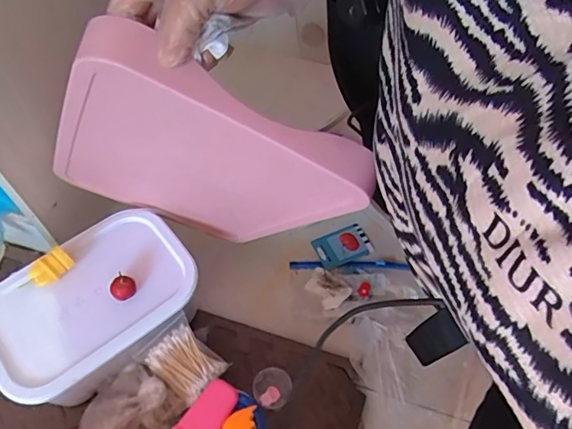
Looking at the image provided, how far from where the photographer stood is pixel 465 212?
0.215 meters

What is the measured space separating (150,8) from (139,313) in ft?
1.221

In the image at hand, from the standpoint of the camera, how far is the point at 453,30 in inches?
9.34

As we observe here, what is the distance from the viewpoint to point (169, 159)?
517mm

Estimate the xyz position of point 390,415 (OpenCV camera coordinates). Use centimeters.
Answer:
(14.4, 27.7, 67.6)

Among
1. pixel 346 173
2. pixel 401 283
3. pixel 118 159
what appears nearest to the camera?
pixel 346 173

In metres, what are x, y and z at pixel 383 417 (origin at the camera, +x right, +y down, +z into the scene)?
(0.134, 0.278, 0.674)

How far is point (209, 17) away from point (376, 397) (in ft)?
1.816

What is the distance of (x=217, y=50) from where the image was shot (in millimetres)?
360

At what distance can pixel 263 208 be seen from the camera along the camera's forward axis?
562 millimetres

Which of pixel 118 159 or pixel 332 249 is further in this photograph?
pixel 332 249

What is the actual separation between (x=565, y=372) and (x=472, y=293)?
1.77 inches

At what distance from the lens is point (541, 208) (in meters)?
0.186

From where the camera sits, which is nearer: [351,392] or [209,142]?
[209,142]

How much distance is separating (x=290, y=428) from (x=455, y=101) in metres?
0.533

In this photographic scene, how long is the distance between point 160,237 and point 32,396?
0.230 meters

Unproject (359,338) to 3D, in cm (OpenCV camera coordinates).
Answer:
(10.8, 18.3, 72.0)

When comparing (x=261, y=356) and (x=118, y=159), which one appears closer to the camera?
(x=118, y=159)

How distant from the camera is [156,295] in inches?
23.82

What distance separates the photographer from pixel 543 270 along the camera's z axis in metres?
0.181

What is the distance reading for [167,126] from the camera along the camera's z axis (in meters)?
0.439

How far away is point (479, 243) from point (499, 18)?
10.2cm

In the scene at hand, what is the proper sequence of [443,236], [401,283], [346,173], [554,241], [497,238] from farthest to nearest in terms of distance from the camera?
[401,283] > [346,173] > [443,236] > [497,238] > [554,241]
